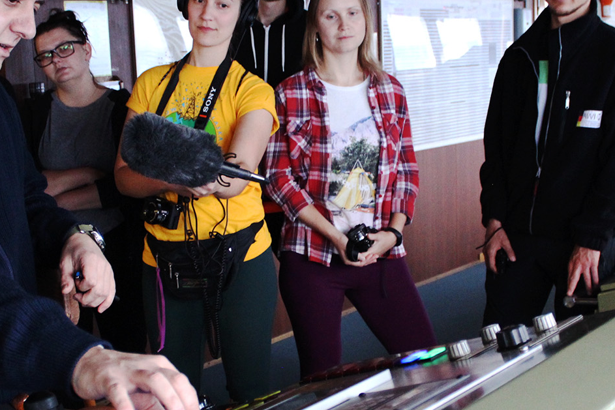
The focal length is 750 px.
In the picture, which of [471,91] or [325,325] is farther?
[471,91]

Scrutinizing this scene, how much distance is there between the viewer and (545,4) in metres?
6.46

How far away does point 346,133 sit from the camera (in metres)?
2.52

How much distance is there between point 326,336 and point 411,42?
3.12m

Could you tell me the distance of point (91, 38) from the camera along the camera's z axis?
10.9 feet

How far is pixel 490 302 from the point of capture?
8.47 ft

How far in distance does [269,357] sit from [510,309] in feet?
2.69

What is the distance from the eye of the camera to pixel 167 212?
2.15m

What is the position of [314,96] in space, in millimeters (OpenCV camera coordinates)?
(23, -367, 2527)

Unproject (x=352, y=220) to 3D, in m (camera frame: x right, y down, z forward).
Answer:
(0.15, 0.05, 2.51)

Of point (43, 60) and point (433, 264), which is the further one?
point (433, 264)

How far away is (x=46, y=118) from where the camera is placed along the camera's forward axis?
2.75 m

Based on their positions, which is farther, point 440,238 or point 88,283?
point 440,238

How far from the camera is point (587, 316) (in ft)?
4.16

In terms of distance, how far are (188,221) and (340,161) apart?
59 centimetres

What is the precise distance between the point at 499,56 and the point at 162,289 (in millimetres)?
4390

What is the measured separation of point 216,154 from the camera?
191 cm

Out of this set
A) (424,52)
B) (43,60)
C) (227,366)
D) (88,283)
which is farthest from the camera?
(424,52)

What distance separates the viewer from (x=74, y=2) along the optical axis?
10.6ft

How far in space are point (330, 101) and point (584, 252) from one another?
924 millimetres

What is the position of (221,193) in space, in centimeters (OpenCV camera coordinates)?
(-25, -3, 215)

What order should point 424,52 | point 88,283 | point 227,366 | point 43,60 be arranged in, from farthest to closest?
point 424,52
point 43,60
point 227,366
point 88,283

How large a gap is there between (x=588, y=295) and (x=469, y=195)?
11.6ft
